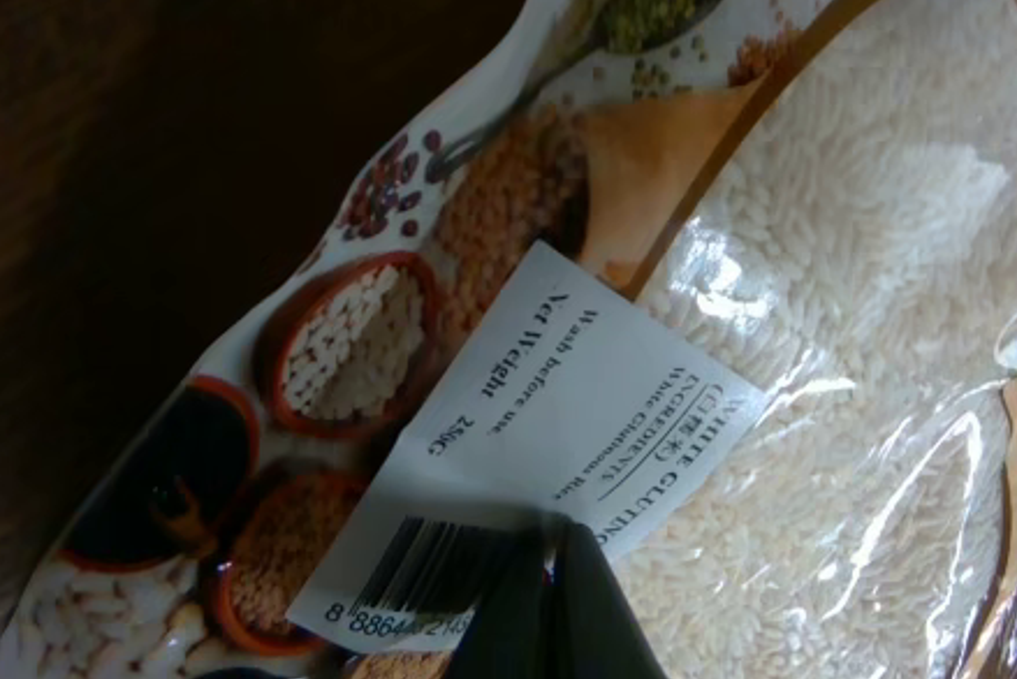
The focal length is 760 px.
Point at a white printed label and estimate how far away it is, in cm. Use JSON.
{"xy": [584, 415], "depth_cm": 8.9}
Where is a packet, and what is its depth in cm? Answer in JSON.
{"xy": [758, 276], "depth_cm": 9.4}
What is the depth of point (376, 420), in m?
0.081
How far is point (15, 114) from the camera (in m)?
0.068
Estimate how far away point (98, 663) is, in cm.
7.8
